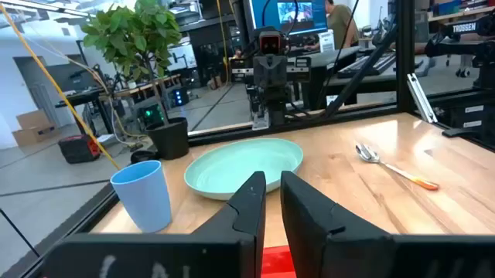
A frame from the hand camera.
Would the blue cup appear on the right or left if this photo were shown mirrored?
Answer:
Right.
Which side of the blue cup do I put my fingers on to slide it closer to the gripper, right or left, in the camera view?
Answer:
Left.
